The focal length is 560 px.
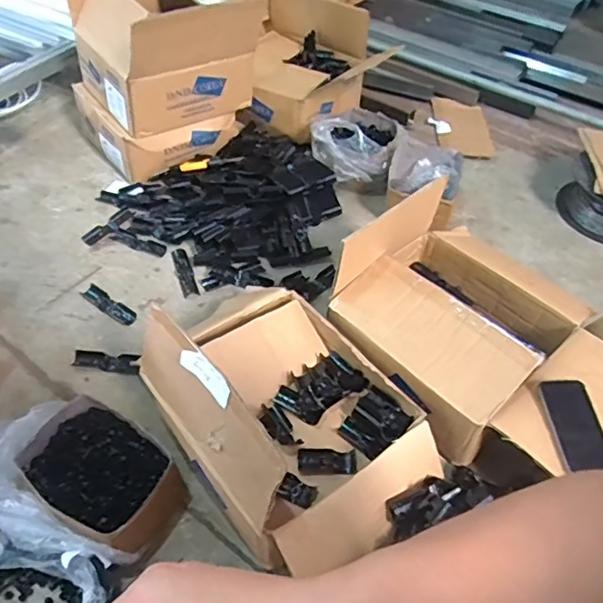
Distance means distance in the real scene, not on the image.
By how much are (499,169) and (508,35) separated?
644 millimetres

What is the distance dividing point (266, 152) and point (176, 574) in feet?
3.747

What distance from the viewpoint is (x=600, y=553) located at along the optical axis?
0.308m

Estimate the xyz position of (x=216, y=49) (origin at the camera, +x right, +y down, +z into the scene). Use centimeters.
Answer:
(-18.1, -53.5, 118.8)

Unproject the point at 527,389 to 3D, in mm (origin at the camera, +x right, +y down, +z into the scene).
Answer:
(323, 126, 803)

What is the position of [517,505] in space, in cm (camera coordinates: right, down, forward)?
(12.5, 11.8, 32.5)

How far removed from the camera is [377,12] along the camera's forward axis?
6.229 feet

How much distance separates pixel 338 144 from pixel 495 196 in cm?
40.4

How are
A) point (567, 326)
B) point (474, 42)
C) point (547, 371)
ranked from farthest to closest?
point (474, 42) > point (567, 326) > point (547, 371)

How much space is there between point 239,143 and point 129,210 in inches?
12.25

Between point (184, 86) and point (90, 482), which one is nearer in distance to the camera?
point (90, 482)

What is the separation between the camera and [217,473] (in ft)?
2.359

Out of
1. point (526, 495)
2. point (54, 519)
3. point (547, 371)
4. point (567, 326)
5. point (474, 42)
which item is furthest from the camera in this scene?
point (474, 42)

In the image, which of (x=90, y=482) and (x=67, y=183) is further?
(x=67, y=183)

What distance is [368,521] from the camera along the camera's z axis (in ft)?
2.404

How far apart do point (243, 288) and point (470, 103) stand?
0.967 m

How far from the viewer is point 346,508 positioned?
0.720m

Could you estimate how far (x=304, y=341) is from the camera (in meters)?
0.922

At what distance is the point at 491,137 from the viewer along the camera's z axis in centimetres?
149.8

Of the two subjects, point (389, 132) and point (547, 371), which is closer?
point (547, 371)

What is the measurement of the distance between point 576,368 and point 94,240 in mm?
950

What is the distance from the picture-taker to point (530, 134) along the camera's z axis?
153.3 cm

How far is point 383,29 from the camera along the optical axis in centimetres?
171.2
